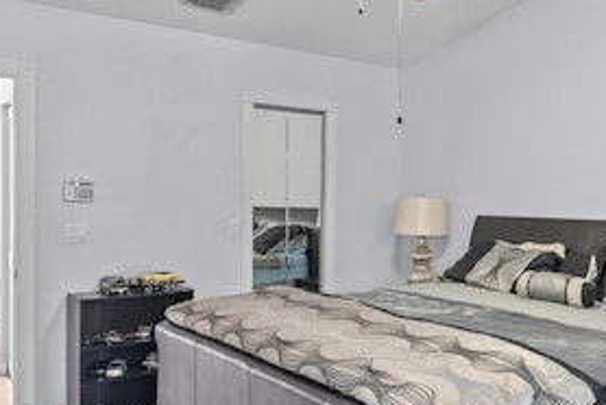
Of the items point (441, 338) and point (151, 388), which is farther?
point (151, 388)

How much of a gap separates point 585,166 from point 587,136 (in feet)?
0.65

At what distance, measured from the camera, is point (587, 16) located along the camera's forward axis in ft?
13.5

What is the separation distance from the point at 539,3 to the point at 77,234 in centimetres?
332

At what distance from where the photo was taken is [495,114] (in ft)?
15.8

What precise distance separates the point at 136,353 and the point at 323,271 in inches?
63.1

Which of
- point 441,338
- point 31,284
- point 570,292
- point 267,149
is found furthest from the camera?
point 267,149

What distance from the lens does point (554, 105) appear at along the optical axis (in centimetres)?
436

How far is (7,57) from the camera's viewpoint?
4255 mm

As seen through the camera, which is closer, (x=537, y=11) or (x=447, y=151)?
(x=537, y=11)

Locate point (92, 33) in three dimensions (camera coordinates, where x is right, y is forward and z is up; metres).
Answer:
(-1.23, 4.50, 1.03)

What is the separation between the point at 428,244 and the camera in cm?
539

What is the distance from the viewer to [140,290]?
447cm

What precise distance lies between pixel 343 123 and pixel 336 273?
1208 millimetres

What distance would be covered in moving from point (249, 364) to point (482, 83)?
10.1 ft

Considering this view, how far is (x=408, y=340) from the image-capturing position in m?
2.49

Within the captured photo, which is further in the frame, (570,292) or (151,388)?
(151,388)

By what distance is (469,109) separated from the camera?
5.06 m

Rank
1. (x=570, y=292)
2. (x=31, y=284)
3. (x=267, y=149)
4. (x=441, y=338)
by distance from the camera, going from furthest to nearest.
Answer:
(x=267, y=149) → (x=31, y=284) → (x=570, y=292) → (x=441, y=338)

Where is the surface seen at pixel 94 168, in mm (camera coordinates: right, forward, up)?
(-1229, 4538, 207)

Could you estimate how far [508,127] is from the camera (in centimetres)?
473

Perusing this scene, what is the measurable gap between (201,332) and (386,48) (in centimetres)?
295

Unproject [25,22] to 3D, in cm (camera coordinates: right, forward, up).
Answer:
(-154, 432, 103)
